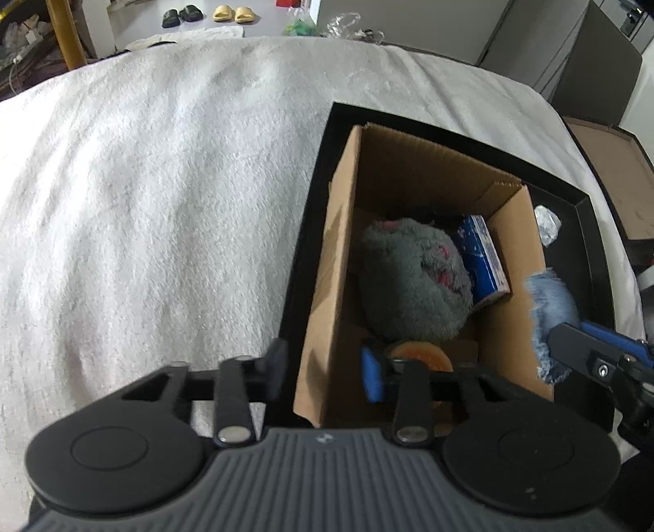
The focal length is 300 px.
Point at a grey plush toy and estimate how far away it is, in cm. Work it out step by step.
Pixel: (414, 281)
Edge pixels: (407, 218), (421, 340)
Span in pixels = √((421 - 407)² + (340 - 218)²) = 123 px
Real span ≈ 7.9 cm
Depth = focal length × real span / span in pixels = 300 × 7.9 / 123 = 19.3 cm
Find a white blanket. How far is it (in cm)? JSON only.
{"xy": [155, 174], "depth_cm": 26.5}
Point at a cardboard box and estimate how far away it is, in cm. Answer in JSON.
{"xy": [389, 172], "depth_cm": 21.0}
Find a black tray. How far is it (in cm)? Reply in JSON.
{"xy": [577, 257], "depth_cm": 29.6}
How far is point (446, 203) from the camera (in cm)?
23.0
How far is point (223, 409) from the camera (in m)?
0.069
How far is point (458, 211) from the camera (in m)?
0.234
